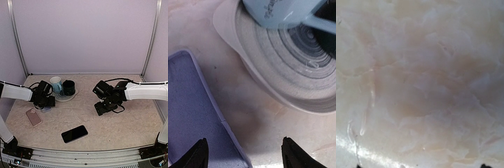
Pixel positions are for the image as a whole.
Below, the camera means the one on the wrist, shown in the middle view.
quick check: the empty lilac phone case at x=183, y=112 left or right of the tool tip
1) right
2) left
2) left
closer to the fingers: the light blue mug at x=281, y=10 or the pale plate at x=288, y=87
1) the pale plate
2) the light blue mug
1) the pale plate
How far is the empty lilac phone case at x=183, y=112 beyond where the jaws currently end, along the gripper axis? Round it.
3 cm
